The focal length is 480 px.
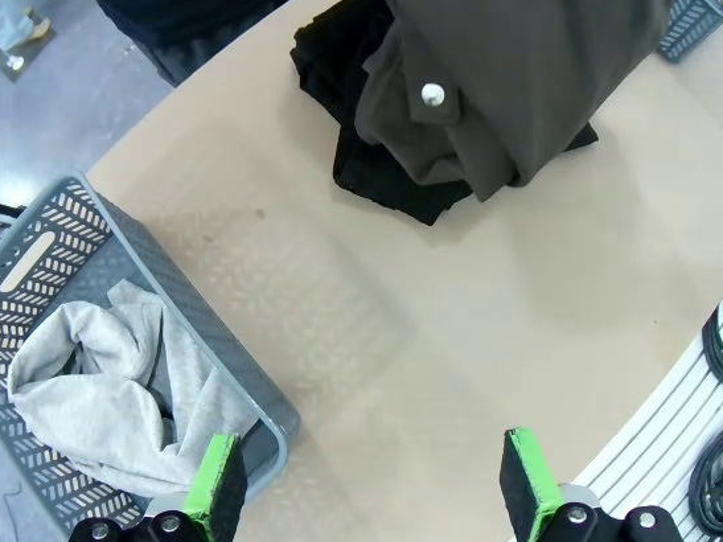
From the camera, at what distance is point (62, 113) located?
58.50 inches

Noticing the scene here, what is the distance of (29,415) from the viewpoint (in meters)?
0.342

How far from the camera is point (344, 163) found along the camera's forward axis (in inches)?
16.67

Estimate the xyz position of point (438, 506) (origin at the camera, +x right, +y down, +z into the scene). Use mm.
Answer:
(73, 225, 415)

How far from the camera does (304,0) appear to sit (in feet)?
1.659

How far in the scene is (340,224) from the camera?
18.15 inches

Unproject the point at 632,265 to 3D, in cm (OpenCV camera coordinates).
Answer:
(28.2, -0.8, 44.4)

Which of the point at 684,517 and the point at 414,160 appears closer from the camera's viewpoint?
the point at 414,160

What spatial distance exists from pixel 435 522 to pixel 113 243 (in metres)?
0.434

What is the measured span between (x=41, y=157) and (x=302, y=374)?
160.4 centimetres

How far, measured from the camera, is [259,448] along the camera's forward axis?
41.9 centimetres

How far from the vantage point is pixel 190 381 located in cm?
38.7

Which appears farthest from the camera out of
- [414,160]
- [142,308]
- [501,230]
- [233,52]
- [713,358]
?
[713,358]

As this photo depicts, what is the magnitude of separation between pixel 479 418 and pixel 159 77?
156.0cm

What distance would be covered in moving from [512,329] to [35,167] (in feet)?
5.729

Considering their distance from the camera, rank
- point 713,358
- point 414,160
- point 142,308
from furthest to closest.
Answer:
1. point 713,358
2. point 142,308
3. point 414,160

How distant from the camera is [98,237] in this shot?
0.447 meters

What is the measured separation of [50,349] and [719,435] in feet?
2.772

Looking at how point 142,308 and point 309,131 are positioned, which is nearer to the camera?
point 142,308

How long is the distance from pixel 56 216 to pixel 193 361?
18.6cm

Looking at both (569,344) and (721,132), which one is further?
(721,132)

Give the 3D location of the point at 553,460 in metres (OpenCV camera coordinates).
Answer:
(0.188, 0.184, 0.417)

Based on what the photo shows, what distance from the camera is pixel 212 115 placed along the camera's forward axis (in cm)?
48.6
